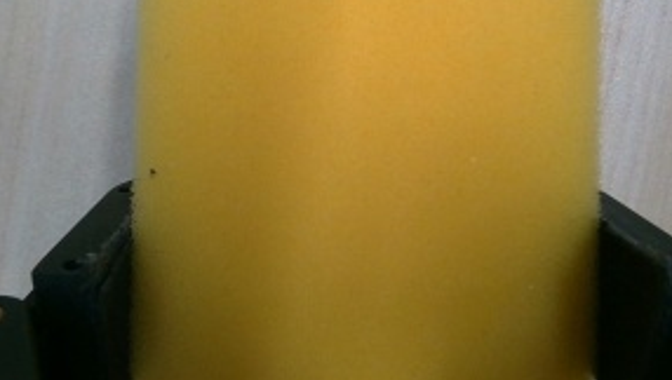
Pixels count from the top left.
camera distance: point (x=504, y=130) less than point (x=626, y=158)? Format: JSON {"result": true}
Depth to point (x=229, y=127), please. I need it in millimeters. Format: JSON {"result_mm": 67}
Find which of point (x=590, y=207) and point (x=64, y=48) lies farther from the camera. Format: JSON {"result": "point (x=64, y=48)"}
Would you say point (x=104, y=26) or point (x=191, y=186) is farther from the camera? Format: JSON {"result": "point (x=104, y=26)"}
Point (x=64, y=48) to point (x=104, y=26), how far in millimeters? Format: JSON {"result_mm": 10}
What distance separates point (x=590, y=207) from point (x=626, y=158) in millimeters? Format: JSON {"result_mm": 52}
